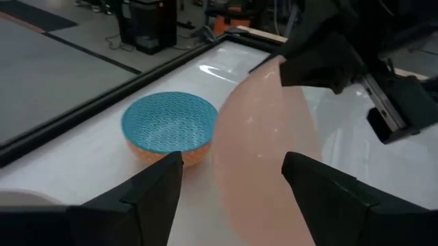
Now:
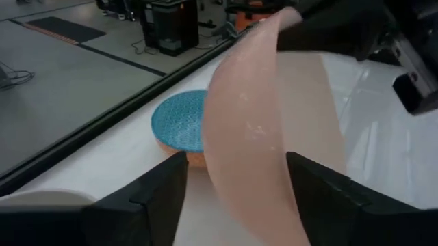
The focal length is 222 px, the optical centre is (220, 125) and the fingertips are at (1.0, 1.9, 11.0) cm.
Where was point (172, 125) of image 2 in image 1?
[144, 126]
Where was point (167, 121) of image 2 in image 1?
[138, 122]
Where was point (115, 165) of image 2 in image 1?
[79, 165]
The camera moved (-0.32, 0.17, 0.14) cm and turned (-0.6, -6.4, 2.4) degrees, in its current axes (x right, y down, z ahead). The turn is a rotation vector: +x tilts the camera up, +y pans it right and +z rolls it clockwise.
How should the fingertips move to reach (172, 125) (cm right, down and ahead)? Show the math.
Match in image 1: (144, 126)
Lens distortion: small
Without the rotation = (144, 126) rotated by (0.6, 6.4, -2.4) degrees = (171, 126)
Disparity in x = 171 - 172 = -1 px, too small to triangulate
Depth by eye ≈ 30.8 cm
Right of the camera = (x - centre x) × depth / focal length = (172 - 220) × 30.8 / 222 = -6.7 cm
Down from the camera = (y - centre y) × depth / focal length = (125 - 125) × 30.8 / 222 = 0.0 cm
Offset = (right, down, depth) - fingertips = (-6.7, 0.0, 30.8) - (1.0, 1.9, 11.0) = (-7.7, -1.9, 19.8) cm
Would closing now pinch that exact spot? no
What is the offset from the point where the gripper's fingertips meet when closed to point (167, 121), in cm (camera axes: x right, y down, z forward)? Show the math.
Match in image 1: (138, 122)
Lens distortion: small
Without the rotation = (138, 122) rotated by (0.6, 6.4, -2.4) degrees = (165, 123)
Disparity in x = 165 - 167 = -2 px, too small to triangulate
Depth by eye ≈ 30.1 cm
Right of the camera = (x - centre x) × depth / focal length = (167 - 220) × 30.1 / 222 = -7.2 cm
Down from the camera = (y - centre y) × depth / focal length = (121 - 125) × 30.1 / 222 = -0.5 cm
Offset = (right, down, depth) - fingertips = (-7.2, -0.5, 30.1) - (1.0, 1.9, 11.0) = (-8.2, -2.4, 19.1) cm
Would closing now pinch that exact spot? no
